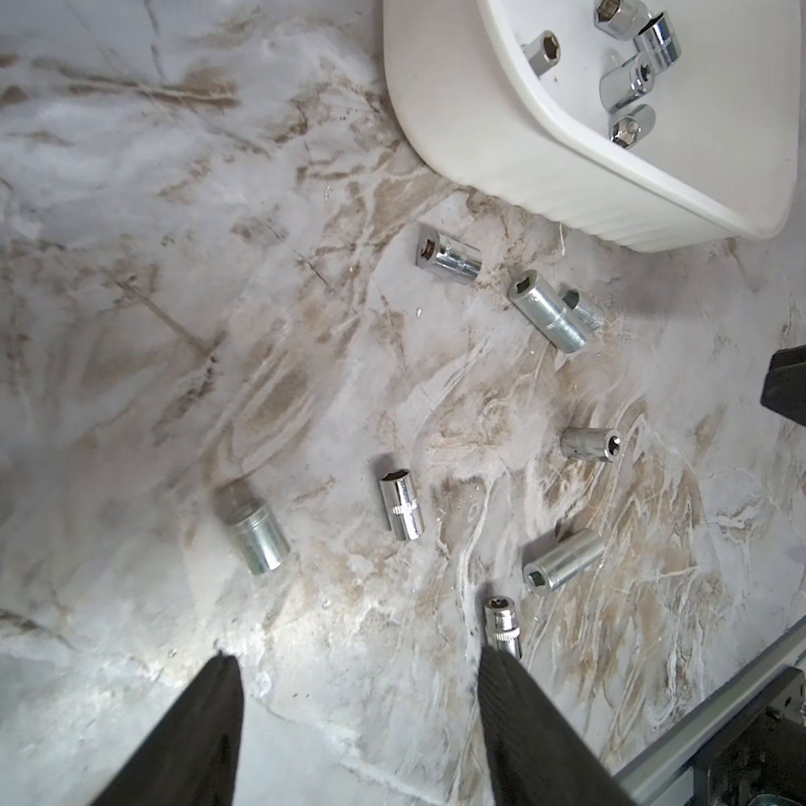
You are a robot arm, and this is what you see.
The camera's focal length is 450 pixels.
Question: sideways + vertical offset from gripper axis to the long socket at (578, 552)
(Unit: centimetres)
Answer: right: 11 cm, then down: 8 cm

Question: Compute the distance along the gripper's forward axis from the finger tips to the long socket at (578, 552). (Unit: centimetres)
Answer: approximately 12 cm

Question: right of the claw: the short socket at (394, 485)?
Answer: yes

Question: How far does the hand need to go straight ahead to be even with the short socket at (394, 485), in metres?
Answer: approximately 0.09 m

